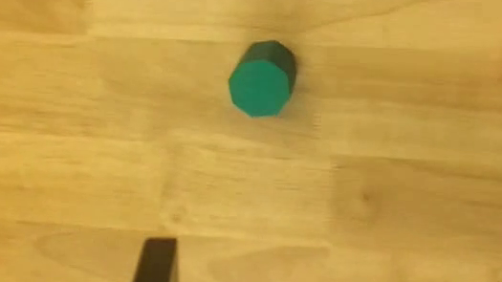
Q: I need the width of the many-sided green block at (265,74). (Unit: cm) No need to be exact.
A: 4cm
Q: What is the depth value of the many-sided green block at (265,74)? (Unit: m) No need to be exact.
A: 0.43m
